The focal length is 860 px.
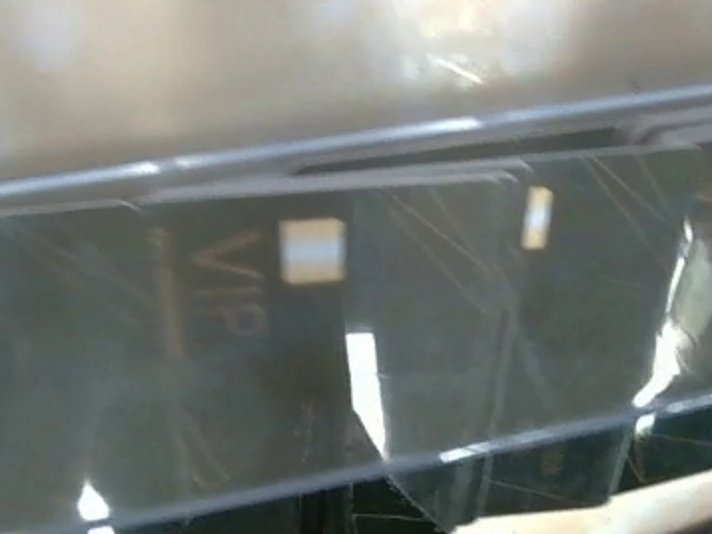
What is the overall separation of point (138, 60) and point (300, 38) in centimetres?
2.2

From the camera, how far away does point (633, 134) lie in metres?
0.140

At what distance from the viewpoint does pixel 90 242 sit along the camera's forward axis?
0.402 ft

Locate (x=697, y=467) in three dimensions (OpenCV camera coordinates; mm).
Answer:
(71, 42, 181)

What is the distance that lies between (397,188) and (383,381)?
0.034 meters

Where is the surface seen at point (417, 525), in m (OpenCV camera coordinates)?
(0.007, 0.028, 0.092)

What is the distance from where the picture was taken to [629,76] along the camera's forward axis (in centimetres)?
14.0

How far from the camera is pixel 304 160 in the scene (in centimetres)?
12.9

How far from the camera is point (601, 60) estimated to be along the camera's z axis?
0.136m

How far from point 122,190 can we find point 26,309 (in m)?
0.023

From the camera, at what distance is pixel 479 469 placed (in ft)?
0.533

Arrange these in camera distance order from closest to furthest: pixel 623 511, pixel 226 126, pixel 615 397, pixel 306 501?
pixel 306 501 → pixel 226 126 → pixel 615 397 → pixel 623 511

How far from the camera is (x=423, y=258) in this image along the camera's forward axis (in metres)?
0.135

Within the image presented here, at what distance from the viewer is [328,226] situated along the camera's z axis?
0.423ft

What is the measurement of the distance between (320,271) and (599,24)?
0.056 m

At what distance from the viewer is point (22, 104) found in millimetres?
114

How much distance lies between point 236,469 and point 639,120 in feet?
0.284

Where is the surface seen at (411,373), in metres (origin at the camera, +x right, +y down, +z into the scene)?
(0.009, 0.018, 0.145)

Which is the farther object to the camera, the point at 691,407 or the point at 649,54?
the point at 691,407

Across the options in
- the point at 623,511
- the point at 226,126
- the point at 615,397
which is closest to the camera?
the point at 226,126

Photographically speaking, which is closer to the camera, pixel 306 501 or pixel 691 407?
pixel 306 501

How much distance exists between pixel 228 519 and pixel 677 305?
101 mm

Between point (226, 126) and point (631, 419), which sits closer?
point (226, 126)
